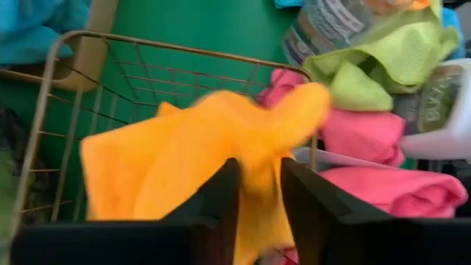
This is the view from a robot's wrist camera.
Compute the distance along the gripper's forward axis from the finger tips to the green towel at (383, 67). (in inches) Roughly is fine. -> Approx. 7 inches
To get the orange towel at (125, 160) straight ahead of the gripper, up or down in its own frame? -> Down
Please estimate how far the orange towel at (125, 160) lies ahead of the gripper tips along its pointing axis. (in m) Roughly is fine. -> Approx. 0.09 metres
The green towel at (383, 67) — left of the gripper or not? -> No
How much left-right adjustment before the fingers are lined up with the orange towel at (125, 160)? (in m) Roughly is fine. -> Left: 0.11 metres
